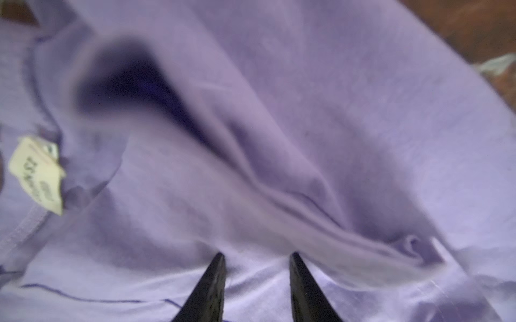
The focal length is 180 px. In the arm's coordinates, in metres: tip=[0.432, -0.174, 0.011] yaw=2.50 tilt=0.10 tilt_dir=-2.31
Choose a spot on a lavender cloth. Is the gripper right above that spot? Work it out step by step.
Lavender cloth: at (318, 135)
Spot straight below the gripper: (255, 263)
Error right in the image ≈ 0.025 m
Error up in the image ≈ 0.064 m
Image right, in the arm's axes = (cos(yaw), sin(yaw)) = (cos(2.50), sin(2.50)) = (-0.801, 0.598)
Image up, in the arm's axes = (-sin(yaw), cos(yaw)) = (-0.598, -0.801)
Move = error right * image right + error up * image up = 0.025 * (-0.801, 0.598) + 0.064 * (-0.598, -0.801) = (-0.058, -0.036) m
Goal = tip + move = (0.432, -0.174) + (-0.058, -0.036) = (0.374, -0.210) m
Distance to move = sqrt((-0.058)^2 + (-0.036)^2) = 0.068 m
Lined up (within 0.02 m)? 0.068 >= 0.02, so no
